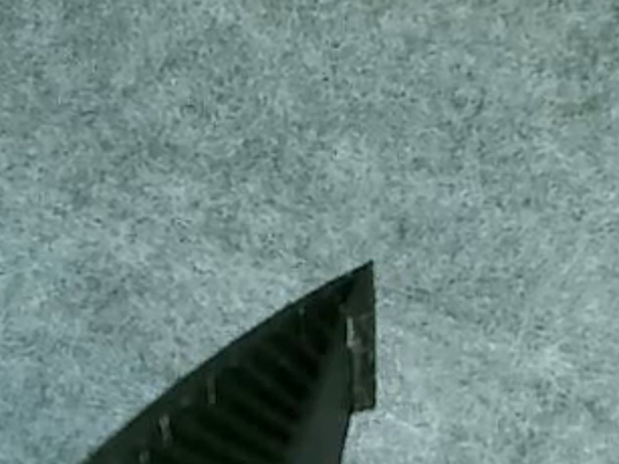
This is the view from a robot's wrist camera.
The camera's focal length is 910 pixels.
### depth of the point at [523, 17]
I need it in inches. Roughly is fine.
Approximately 8 in

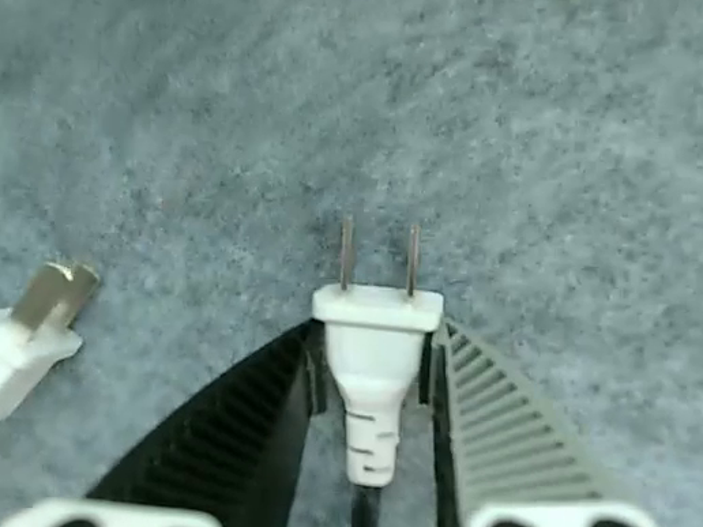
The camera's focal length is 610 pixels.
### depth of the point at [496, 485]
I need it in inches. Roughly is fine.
Approximately 3 in

